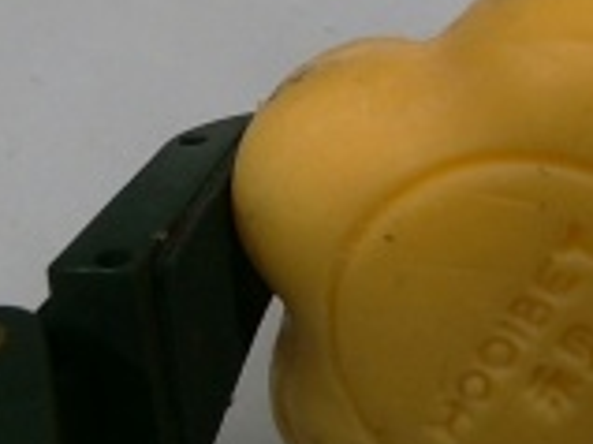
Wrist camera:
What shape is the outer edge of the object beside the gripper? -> Its edge is scalloped, with rounded lobes like a flower.
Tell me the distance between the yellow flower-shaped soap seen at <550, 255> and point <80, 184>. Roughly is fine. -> 0.11 meters
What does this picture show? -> A dark gripper finger is up against a yellow object with rounded lobes and raised lettering, in front of a plain grey surface.
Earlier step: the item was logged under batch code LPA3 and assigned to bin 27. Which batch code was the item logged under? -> Batch code LPA3
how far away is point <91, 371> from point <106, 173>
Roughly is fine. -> 0.09 meters
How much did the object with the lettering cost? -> The photo can't tell me its price.
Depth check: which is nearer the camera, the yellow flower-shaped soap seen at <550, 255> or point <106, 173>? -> the yellow flower-shaped soap seen at <550, 255>
